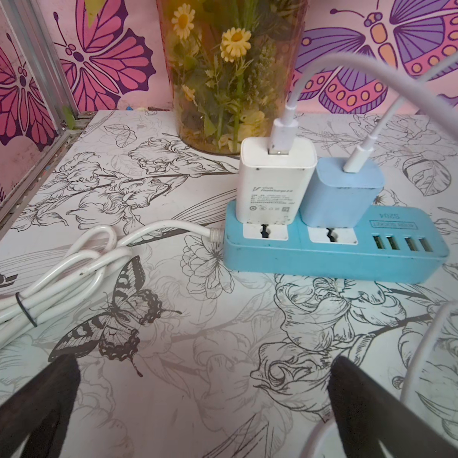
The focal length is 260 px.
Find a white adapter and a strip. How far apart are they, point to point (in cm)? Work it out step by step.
White adapter: pixel (270, 187), depth ≈ 17.2 cm
Strip: pixel (326, 253), depth ≈ 18.8 cm
Offset across the image ≈ 6.3 cm
Depth offset = 18.8 − 17.2 = 1.6 cm
Straight-line distance = √(offset across the image² + depth offset²) = √(6.3² + 1.6²) = 6.5 cm
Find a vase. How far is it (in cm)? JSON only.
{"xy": [229, 79], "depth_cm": 25.4}
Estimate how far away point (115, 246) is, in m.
0.222
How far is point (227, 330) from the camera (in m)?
0.181
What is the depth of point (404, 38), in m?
0.335
